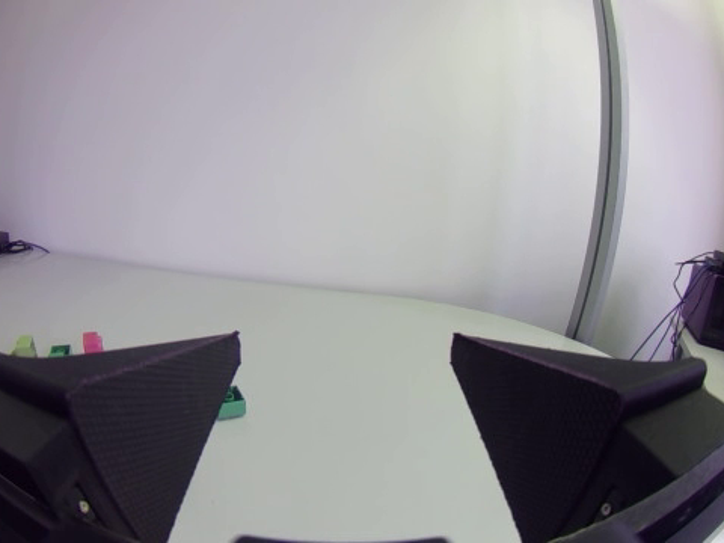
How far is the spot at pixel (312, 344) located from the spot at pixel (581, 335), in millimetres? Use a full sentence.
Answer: The real-world distance between the spot at pixel (312, 344) and the spot at pixel (581, 335) is approximately 554 mm.
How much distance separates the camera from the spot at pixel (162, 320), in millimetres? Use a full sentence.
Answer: The spot at pixel (162, 320) appears at a camera distance of 505 mm.
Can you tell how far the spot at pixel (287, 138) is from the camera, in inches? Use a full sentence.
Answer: The spot at pixel (287, 138) has a depth from the camera of 28.3 in.
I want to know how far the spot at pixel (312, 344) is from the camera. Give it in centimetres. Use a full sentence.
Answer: The camera sees the spot at pixel (312, 344) at a depth of 52.1 cm.
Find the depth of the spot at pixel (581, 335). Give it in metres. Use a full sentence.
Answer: The camera sees the spot at pixel (581, 335) at a depth of 0.619 m.
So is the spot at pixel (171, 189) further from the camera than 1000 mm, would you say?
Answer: No.
